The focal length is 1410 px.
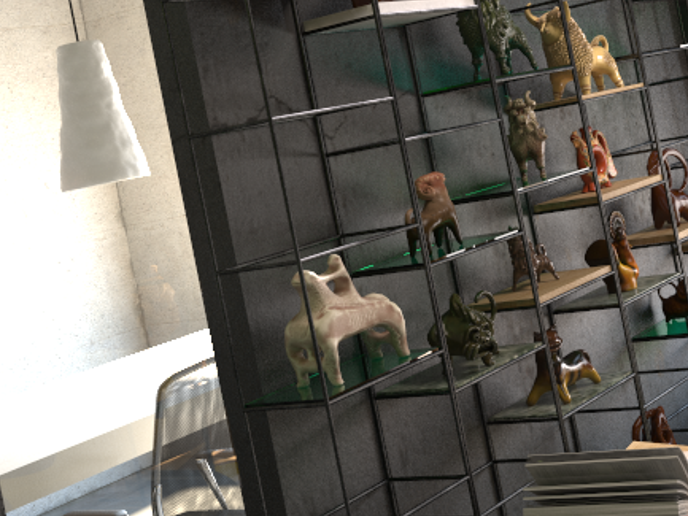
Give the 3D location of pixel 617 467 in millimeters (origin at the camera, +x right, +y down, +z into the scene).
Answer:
(673, 516, 3486)

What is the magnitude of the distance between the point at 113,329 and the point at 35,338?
8.4 inches

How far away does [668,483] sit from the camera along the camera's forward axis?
3374 mm

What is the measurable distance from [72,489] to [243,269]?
2.04ft

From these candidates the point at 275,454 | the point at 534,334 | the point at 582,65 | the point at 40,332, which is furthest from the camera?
the point at 582,65

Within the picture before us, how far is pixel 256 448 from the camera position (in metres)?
3.62

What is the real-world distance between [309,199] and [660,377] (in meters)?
2.02

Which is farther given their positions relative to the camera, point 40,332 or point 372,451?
point 372,451

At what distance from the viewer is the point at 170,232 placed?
3.48 metres

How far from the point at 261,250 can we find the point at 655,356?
214 cm

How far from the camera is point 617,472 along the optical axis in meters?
3.51

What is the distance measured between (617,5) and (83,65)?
8.69 feet

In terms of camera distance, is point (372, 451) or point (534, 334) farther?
point (534, 334)

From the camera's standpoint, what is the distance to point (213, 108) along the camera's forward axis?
3.54 metres

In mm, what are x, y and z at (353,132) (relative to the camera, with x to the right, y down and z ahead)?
(26, -352, 3959)

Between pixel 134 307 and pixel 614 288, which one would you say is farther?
pixel 614 288

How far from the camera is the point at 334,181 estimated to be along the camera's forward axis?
387cm

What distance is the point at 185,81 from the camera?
139 inches

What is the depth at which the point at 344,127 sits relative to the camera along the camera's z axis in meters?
3.93

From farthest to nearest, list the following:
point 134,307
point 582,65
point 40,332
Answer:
point 582,65 > point 134,307 > point 40,332

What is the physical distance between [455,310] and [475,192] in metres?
0.61

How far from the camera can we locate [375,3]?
3648 mm

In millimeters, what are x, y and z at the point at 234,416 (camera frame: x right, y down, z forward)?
(-264, 385, 3587)
